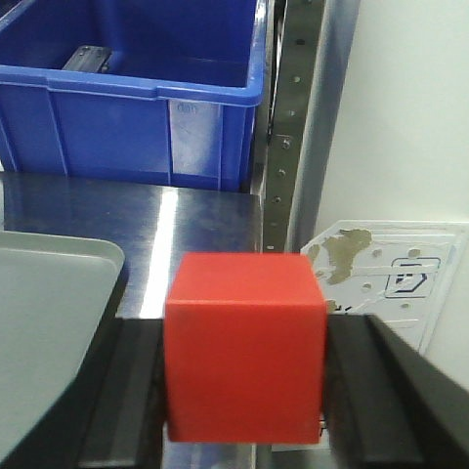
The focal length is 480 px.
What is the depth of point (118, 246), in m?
0.505
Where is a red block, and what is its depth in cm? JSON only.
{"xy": [245, 319], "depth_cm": 9.4}
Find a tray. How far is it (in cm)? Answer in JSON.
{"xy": [20, 300], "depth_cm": 42.0}
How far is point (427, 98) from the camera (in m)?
0.754
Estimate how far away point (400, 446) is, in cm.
7.6
